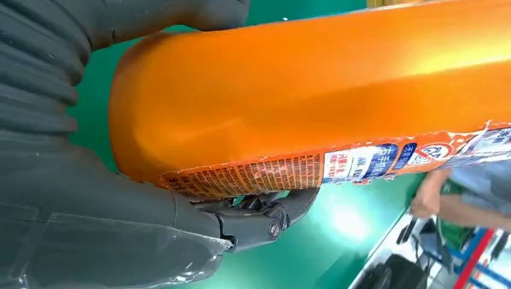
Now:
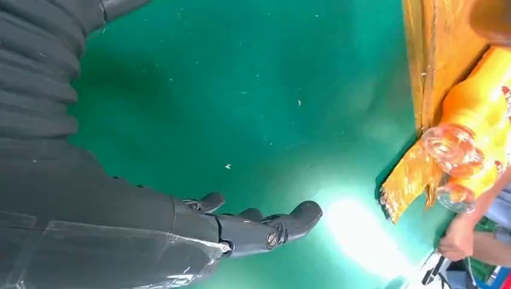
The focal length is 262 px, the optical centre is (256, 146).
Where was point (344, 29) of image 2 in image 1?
out of view
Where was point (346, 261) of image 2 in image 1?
[322, 211]
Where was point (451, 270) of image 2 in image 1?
[424, 233]
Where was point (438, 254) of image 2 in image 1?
[410, 215]
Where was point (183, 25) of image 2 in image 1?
out of view
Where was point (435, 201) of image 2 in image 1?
hidden
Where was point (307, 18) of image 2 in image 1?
out of view
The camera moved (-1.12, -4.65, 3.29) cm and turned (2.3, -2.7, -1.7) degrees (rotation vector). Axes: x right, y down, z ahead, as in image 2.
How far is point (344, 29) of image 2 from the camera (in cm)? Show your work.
Same point in image 1: out of view, so can't triangulate
Depth ≈ 23.6 cm
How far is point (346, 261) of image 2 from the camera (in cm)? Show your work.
Same point in image 1: (322, 211)
Lens distortion: small
Without the rotation = (322, 211) rotated by (-2.3, 2.7, 1.7) degrees = (334, 225)
Parallax in y = 225 - 261 = -36 px
Pixels from centre = 225 - 146 = 79 px
Depth = (focal length * move down - pixels from centre * move ahead) / parallax = (262 * (-4.65) - 79 * 3.29) / (-36) = (-1218.3 - 259.91) / (-36) = -1478.21 / (-36) = 41.1 cm
